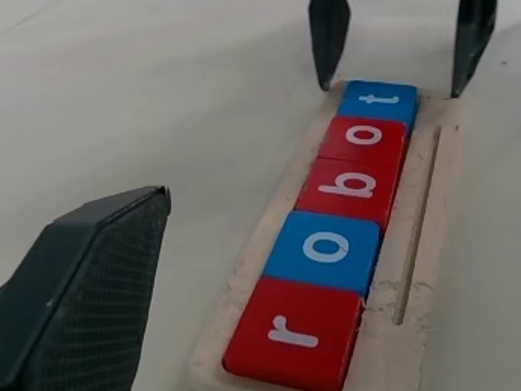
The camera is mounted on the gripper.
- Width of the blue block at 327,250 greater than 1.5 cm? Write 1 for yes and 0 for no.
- 1
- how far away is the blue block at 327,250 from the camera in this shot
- about 17.3 cm
